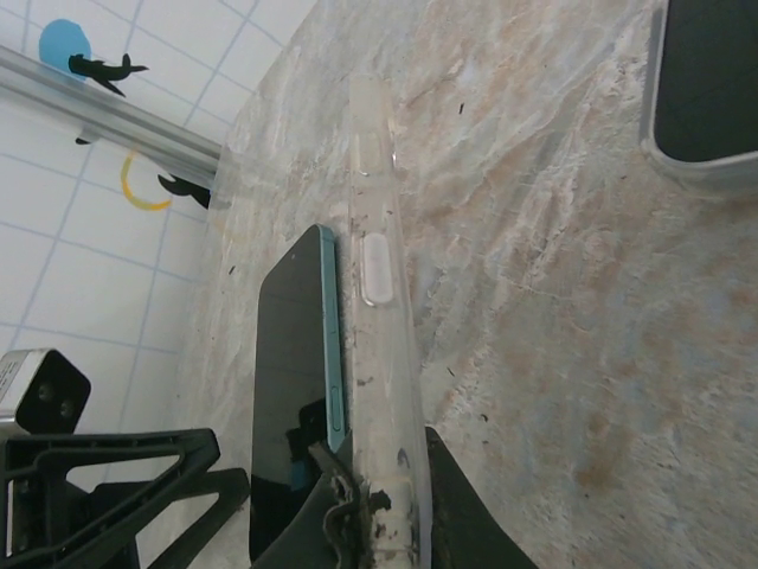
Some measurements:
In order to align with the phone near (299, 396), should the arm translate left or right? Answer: left
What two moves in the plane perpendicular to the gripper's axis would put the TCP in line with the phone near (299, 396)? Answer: 3.9 centimetres to the left; 5.6 centimetres down
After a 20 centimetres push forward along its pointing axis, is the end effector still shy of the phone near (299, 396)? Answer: No
